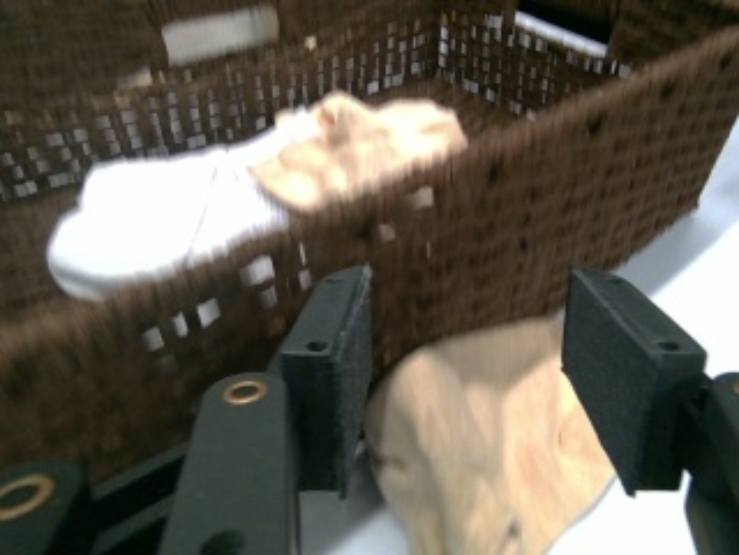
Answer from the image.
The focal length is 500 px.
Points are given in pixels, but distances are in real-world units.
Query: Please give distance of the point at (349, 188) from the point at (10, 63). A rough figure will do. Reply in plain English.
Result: Looks like 7 inches.
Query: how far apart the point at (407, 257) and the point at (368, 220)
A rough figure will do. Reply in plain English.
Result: About 1 inch, straight-line.
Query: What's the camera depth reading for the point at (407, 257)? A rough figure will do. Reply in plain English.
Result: I'd say 6 inches.
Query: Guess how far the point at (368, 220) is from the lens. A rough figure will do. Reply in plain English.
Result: That's 5 inches.
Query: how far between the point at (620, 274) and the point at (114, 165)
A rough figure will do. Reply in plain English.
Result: About 12 inches.
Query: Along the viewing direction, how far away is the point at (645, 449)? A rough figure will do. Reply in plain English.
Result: It's about 3 inches away.
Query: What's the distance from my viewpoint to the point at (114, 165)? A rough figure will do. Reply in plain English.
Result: Roughly 13 inches.
